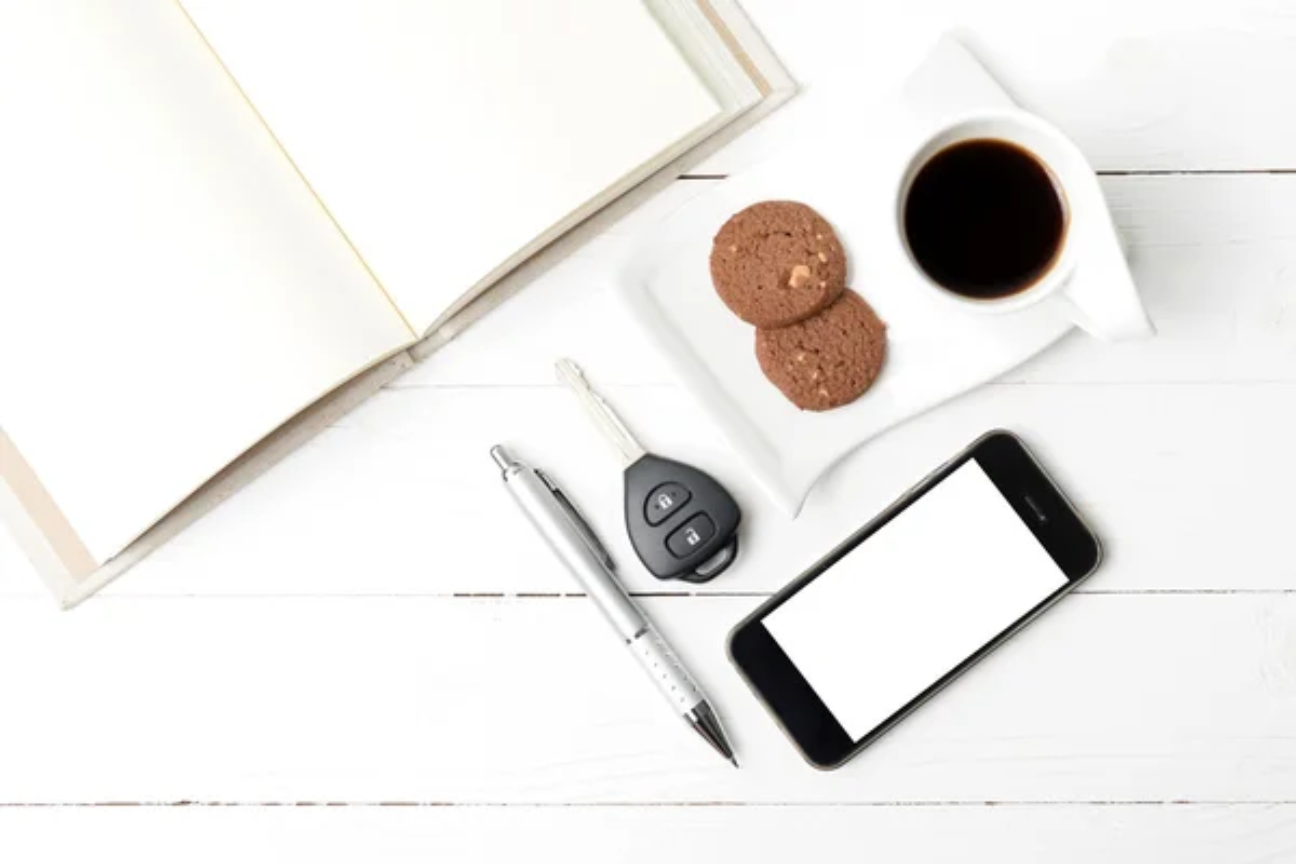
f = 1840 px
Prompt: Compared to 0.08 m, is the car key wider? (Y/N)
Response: N

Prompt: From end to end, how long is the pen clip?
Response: 0.043 m

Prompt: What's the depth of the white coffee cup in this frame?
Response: 0.571 m

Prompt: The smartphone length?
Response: 0.126 m

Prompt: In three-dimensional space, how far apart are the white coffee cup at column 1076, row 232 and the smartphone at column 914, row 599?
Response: 0.143 m

